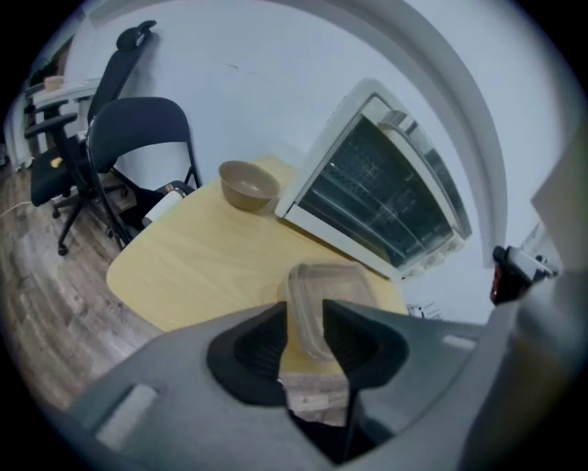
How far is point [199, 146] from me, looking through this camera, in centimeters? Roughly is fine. It's roughly 53 centimeters from the lens.
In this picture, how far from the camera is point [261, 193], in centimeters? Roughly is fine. The camera is 29 centimeters from point [261, 193].
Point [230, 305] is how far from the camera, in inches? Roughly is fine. Roughly 6 inches.
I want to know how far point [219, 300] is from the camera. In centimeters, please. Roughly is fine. That's 14 centimeters.
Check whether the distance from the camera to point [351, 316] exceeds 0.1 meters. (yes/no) No.
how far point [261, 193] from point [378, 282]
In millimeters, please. Just about 381 millimeters.
